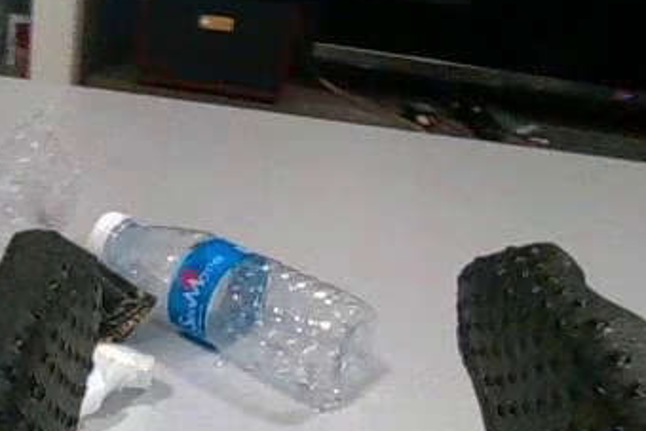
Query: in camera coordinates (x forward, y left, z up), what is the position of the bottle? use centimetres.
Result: (33.9, -2.7, -4.9)
